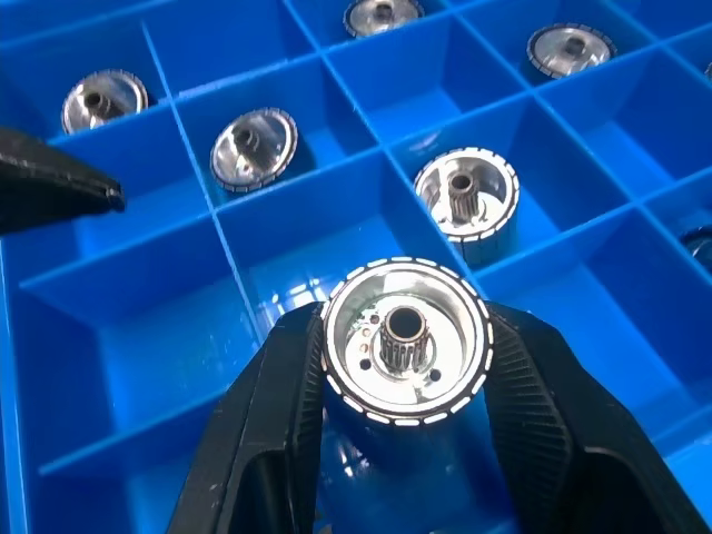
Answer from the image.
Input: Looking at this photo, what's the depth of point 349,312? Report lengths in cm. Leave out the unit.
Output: 9.6
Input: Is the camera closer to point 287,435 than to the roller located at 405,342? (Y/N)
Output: Y.
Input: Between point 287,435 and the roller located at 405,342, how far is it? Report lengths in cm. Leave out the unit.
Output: 3.1
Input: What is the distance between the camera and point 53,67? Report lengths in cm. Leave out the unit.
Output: 16.9
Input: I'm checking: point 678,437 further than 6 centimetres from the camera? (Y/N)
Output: Y.
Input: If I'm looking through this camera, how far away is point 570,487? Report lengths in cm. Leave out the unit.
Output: 6.1
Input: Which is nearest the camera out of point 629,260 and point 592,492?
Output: point 592,492
